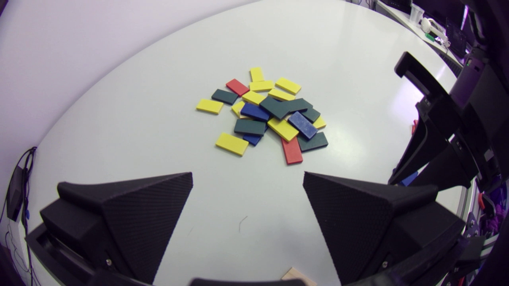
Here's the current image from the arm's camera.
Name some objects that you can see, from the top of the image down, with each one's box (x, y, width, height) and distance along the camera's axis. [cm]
- yellow block: [250, 67, 14, 15], 32.1 cm
- yellow block: [276, 77, 25, 18], 29.7 cm
- red block: [226, 79, 23, 18], 31.1 cm
- yellow block: [249, 81, 25, 11], 30.3 cm
- yellow block: [268, 89, 27, 12], 28.3 cm
- dark green block: [212, 89, 26, 16], 29.4 cm
- yellow block: [242, 91, 23, 14], 28.4 cm
- dark green block: [259, 97, 29, 23], 25.2 cm
- yellow block: [196, 99, 27, 15], 28.7 cm
- blue block: [240, 102, 30, 20], 26.0 cm
- dark green block: [301, 108, 20, 15], 25.5 cm
- blue block: [288, 111, 29, 29], 24.6 cm
- yellow block: [313, 116, 13, 13], 25.2 cm
- yellow block: [268, 118, 31, 24], 24.6 cm
- dark green block: [234, 119, 32, 17], 25.3 cm
- yellow block: [216, 132, 33, 24], 24.6 cm
- dark green block: [297, 132, 31, 20], 23.7 cm
- red block: [281, 137, 22, 28], 23.3 cm
- light wooden block: [281, 267, 36, 19], 14.8 cm

